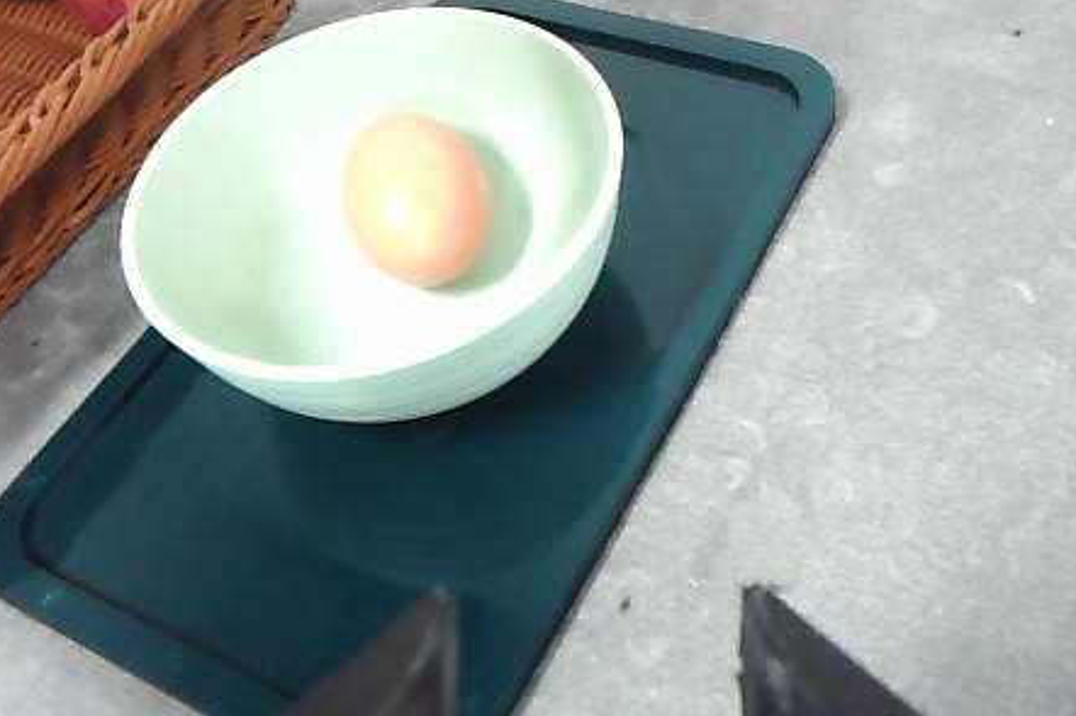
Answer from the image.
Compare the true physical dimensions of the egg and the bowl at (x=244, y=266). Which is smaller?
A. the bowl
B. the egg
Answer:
B
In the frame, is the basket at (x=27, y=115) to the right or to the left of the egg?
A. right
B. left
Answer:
B
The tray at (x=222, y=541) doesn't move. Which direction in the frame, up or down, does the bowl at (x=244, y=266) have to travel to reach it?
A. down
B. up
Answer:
A
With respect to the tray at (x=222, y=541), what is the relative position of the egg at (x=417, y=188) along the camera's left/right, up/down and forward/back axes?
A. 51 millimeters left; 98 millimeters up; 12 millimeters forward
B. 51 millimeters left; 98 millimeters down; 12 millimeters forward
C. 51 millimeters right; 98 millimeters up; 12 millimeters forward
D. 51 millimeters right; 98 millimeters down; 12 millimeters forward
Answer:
C
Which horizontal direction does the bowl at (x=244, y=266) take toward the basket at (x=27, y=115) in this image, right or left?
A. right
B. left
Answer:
B
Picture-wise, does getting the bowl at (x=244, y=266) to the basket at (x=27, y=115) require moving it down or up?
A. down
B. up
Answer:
B
